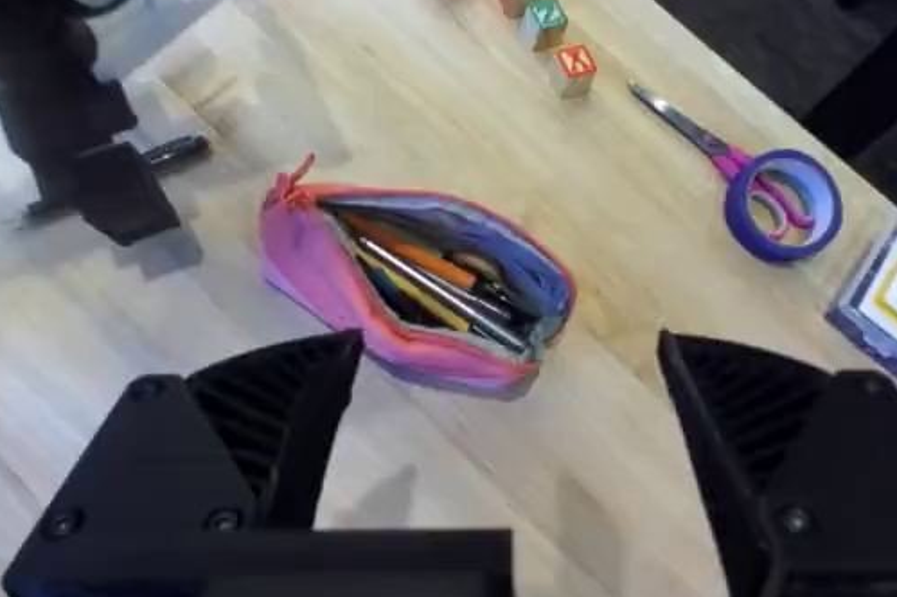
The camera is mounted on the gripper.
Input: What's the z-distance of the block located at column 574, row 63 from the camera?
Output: 22.4 in
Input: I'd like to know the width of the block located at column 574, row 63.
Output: 1.5 in
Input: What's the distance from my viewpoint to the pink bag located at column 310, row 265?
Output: 17.3 in
